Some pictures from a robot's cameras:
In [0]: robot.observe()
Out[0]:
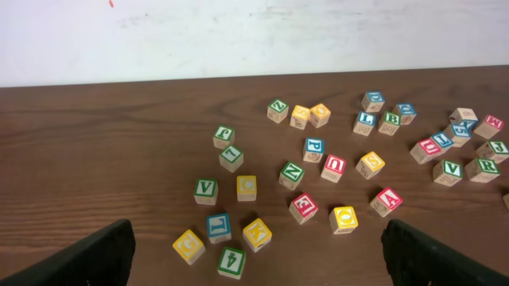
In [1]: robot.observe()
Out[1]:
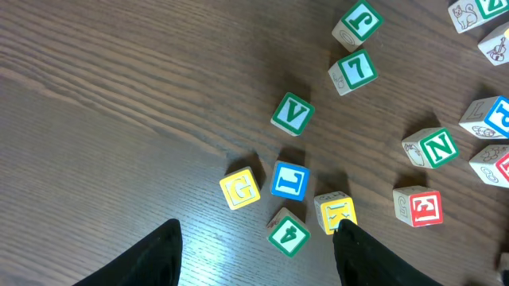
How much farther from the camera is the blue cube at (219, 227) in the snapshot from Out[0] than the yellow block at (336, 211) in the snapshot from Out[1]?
11.9 centimetres.
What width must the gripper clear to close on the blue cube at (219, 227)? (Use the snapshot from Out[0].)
3.0 centimetres.
